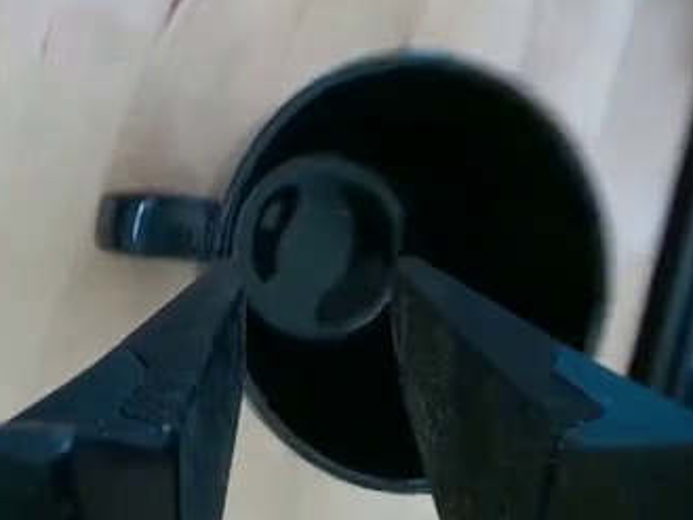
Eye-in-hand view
What is the projected distance from the fingertips to the handle along the approach direction? Roughly is fine. 7cm.
Along the gripper's pointing direction, how far is the fingertip plane from the black-inside mug @ (407, 114)? Roughly is fine. 11cm.
Operator question: is the handle on the right of the gripper? No.
gripper has to go left to reach the black-inside mug @ (407, 114)? No.
